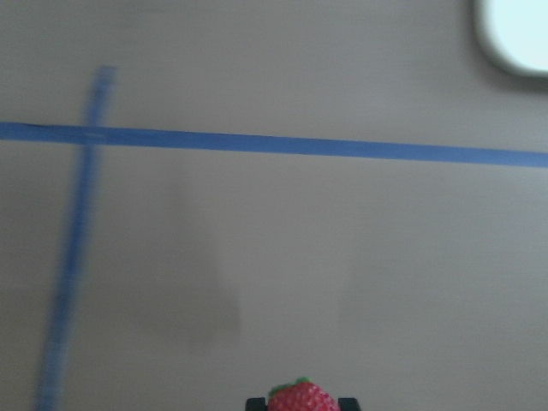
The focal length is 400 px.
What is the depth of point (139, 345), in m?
0.203
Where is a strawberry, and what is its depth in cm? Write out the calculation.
Location: (301, 396)
Edges: (269, 394), (328, 394)
Apparent size = 328 - 269 = 59 px
Real size ≈ 2.2 cm
Depth = focal length · real size / apparent size = 400 · 2.2 / 59 = 14.9 cm
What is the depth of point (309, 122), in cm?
23.2
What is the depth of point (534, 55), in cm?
25.8
